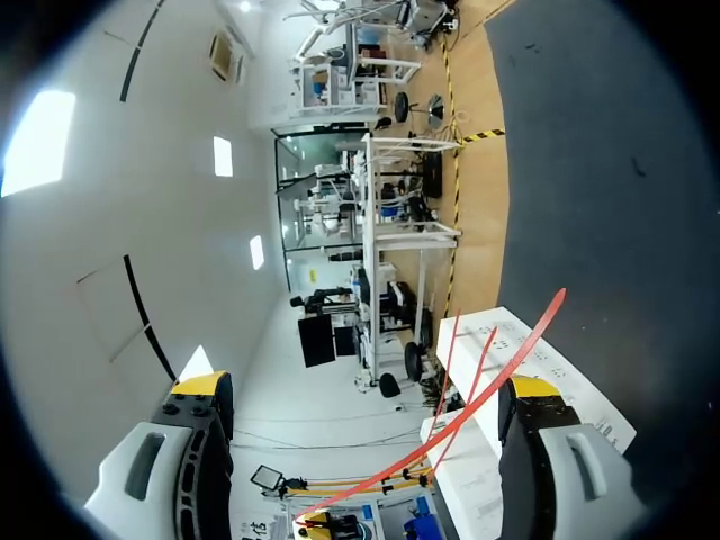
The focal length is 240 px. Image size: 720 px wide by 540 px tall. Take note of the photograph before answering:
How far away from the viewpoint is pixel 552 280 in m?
0.21

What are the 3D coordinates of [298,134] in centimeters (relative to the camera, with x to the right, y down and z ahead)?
(-159.3, -333.5, 475.2)

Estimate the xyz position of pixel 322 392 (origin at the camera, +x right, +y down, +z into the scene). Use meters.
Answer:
(-0.602, 1.609, 2.961)

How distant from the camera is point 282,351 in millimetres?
3830

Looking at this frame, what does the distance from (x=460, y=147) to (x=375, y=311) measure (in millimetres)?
1500

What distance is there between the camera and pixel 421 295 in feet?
7.86

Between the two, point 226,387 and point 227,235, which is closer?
point 226,387

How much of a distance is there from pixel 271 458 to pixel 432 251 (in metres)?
2.93

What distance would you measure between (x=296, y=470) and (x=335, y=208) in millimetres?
3073

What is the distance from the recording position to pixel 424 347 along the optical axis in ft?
8.71

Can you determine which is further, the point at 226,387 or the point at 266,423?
the point at 266,423

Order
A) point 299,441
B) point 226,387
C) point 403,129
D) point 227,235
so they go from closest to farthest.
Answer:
point 226,387 → point 299,441 → point 403,129 → point 227,235

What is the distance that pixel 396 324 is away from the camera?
3.29 meters

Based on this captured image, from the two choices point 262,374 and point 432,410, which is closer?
point 432,410

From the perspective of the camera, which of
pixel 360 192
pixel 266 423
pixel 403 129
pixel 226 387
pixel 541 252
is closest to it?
pixel 226 387

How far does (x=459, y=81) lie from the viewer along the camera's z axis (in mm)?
1284

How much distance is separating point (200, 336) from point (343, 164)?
2427 mm

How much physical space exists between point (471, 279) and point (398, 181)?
173.8cm

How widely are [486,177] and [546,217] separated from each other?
1409mm

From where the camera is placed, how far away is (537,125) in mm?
184

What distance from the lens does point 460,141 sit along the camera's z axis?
1530 mm

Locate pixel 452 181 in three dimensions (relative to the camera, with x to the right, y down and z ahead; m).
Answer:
(0.729, -0.787, 1.794)

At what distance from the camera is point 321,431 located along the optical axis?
7.653 ft
